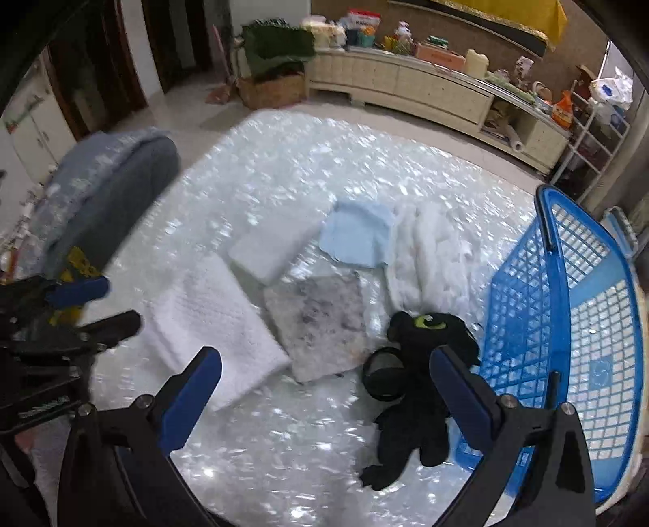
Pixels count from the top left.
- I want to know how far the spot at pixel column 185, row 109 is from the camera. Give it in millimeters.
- Roughly 1427 mm.
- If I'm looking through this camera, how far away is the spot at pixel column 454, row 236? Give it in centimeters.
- Estimated at 27.6 cm.
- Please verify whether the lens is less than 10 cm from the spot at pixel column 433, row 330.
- nope
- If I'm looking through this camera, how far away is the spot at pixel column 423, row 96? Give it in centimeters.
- The spot at pixel column 423, row 96 sits about 108.7 cm away.
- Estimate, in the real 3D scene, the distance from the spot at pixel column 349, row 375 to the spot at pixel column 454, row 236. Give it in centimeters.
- Just about 20.6 cm.
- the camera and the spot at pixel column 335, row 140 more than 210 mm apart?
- yep
